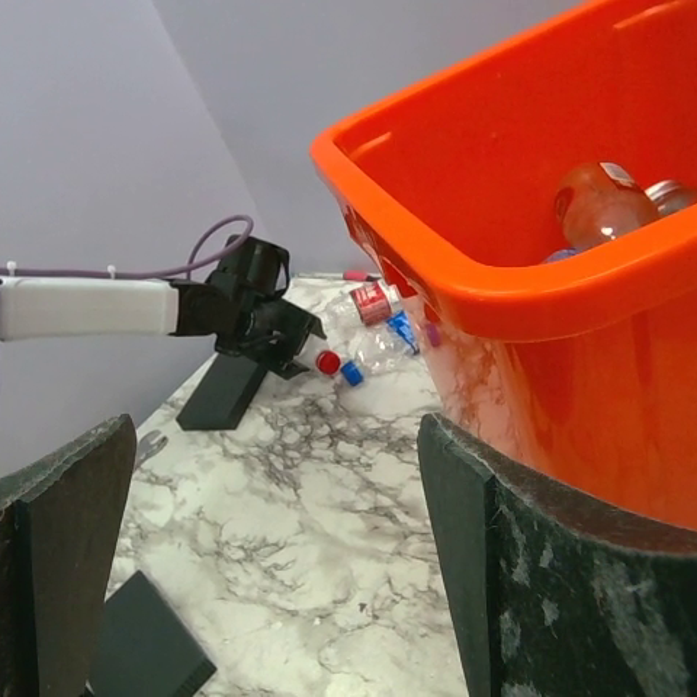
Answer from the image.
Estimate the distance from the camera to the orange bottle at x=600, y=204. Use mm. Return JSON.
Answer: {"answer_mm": 392}
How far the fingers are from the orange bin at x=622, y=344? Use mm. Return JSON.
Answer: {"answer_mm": 128}
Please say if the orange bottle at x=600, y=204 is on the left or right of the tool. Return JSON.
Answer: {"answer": "right"}
